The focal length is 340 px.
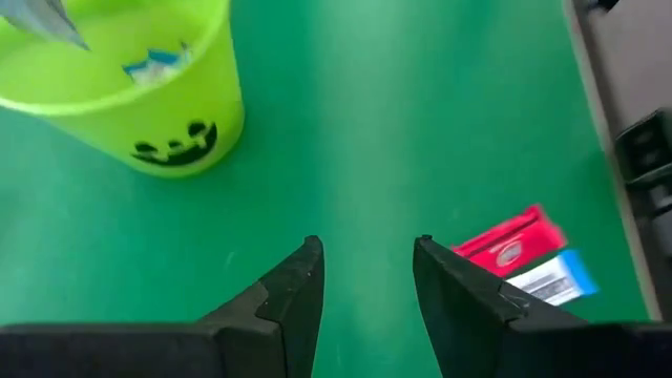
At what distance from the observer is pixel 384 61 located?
0.326 meters

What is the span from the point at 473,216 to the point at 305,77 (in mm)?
193

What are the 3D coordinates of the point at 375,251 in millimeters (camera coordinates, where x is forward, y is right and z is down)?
(258, 28, 45)

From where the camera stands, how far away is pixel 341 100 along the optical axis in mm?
308

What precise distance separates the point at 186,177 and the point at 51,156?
0.117 m

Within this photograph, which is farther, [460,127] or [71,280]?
[460,127]

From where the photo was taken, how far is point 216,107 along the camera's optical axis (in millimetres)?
230

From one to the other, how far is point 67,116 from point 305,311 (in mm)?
169

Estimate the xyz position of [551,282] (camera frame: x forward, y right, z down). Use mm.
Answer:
(240, 152, 65)

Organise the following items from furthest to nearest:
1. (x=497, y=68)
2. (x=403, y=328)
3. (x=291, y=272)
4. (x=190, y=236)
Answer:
(x=497, y=68), (x=190, y=236), (x=403, y=328), (x=291, y=272)

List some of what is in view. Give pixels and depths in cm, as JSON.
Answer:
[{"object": "red candy", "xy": [508, 244], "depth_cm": 25.6}, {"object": "blue-and-white candy", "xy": [158, 63], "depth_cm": 26.5}]

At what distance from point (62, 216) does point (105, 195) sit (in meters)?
0.034

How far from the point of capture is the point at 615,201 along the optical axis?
0.277m

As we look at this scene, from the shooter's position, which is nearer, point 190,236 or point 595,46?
point 190,236

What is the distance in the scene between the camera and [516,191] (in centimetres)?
27.8

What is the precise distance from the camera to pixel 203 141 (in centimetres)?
24.4

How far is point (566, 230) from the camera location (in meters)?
0.267

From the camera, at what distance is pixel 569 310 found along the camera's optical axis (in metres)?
0.245
